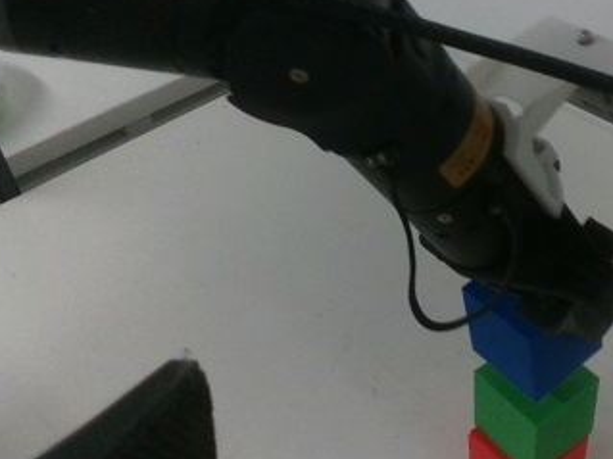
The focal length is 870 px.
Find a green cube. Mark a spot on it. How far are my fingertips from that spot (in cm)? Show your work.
Where the fingertips would meet: pixel (471, 434), depth ≈ 11.9 cm
Green cube: pixel (535, 429), depth ≈ 45.4 cm
Forward = object depth - fingertip depth = 45.4 - 11.9 = 33.5 cm
Right of the fingertips ≈ 5.4 cm
Down from the fingertips ≈ 8.8 cm
Straight-line distance = sqrt(forward^2 + right^2 + down^2) = sqrt(33.5^2 + 5.4^2 + 8.8^2) = 35.1 cm
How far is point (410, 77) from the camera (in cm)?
27.8
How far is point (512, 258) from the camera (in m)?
0.36
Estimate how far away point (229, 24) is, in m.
0.26
